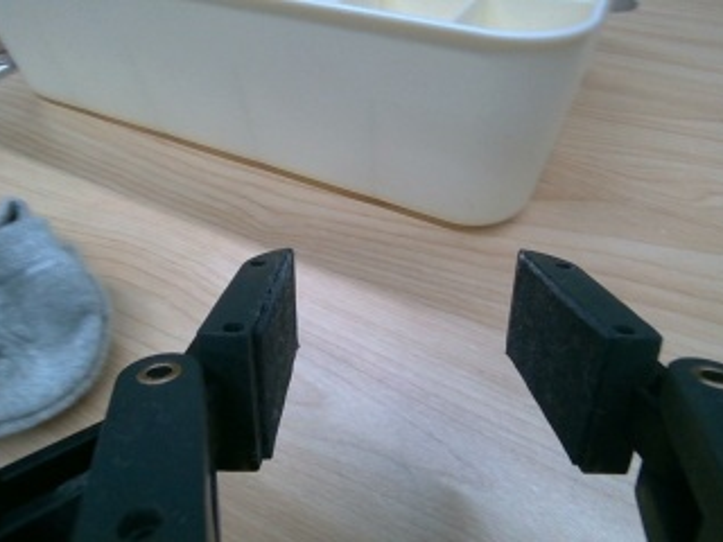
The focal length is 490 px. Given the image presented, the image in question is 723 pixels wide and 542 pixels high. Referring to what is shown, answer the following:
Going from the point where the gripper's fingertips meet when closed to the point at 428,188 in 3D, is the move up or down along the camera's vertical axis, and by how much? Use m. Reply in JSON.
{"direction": "up", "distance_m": 0.037}

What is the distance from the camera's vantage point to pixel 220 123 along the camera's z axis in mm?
210

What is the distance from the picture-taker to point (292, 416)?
5.54 inches

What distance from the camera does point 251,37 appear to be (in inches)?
6.64

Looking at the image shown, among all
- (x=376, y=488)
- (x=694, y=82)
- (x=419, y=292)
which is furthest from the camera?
(x=694, y=82)

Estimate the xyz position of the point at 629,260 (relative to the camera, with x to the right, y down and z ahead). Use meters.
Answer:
(0.098, -0.004, 0.179)

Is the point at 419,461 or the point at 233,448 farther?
the point at 419,461

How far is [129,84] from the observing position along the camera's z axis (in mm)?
221

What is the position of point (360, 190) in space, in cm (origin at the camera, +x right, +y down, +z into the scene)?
(-0.1, -3.2, 19.9)

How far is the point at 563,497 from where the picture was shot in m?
0.124

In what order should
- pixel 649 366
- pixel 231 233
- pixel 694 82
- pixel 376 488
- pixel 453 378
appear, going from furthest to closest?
pixel 694 82, pixel 231 233, pixel 453 378, pixel 376 488, pixel 649 366

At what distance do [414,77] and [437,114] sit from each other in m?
0.013

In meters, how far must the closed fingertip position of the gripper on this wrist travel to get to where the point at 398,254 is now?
0.073

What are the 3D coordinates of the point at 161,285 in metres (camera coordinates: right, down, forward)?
(-0.072, 0.005, 0.176)

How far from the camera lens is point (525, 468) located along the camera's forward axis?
5.10 inches

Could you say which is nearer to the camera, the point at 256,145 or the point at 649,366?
the point at 649,366

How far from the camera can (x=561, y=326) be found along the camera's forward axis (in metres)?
0.083

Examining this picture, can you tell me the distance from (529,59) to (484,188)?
4.8 centimetres

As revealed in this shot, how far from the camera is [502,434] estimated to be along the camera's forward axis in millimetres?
136

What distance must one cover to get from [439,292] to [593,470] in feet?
0.318

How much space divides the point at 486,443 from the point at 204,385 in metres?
0.093

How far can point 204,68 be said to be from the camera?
0.191 meters

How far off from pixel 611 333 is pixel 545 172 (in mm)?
161

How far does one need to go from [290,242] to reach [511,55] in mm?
101

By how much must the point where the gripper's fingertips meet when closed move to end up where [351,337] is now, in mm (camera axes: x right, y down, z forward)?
(-12, 15, 47)

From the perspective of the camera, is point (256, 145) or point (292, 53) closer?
point (292, 53)

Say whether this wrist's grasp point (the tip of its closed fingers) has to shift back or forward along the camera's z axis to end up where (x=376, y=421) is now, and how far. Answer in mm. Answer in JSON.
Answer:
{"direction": "forward", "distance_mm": 27}
